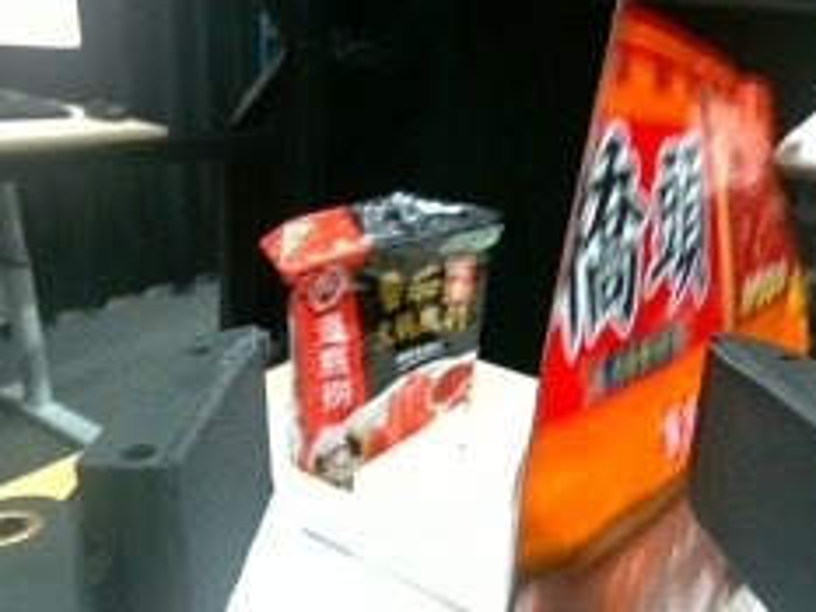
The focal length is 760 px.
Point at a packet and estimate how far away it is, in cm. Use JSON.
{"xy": [379, 260], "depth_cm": 43.4}
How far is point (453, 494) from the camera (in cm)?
54.4
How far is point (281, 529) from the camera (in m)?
0.499
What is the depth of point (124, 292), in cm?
252.5
